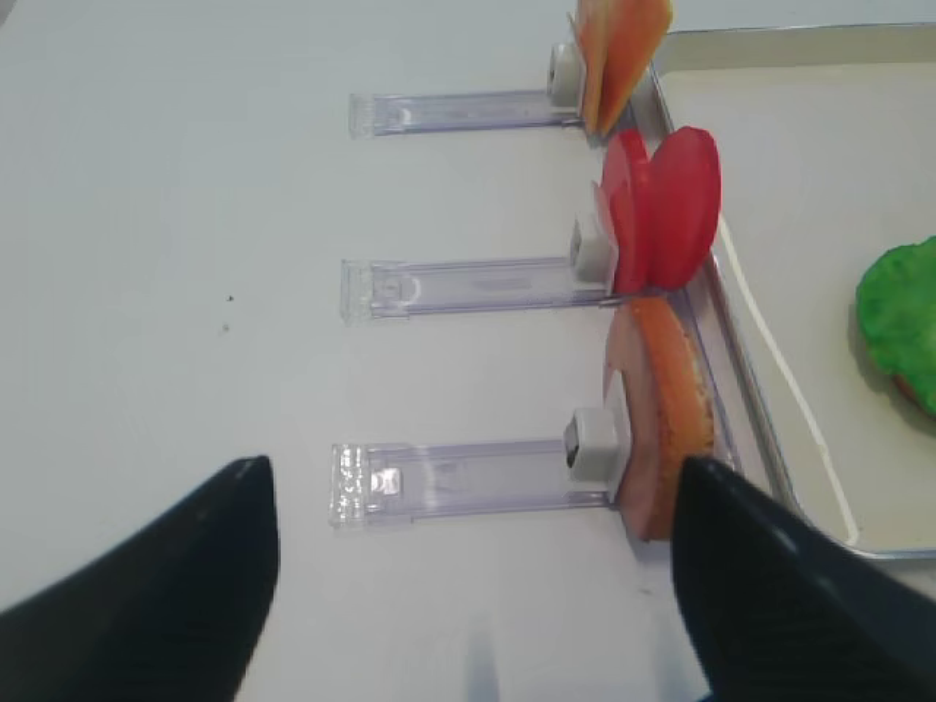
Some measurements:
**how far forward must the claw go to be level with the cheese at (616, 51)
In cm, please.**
34.9 centimeters

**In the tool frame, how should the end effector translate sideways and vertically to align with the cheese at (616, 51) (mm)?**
89 millimeters right, then 62 millimeters up

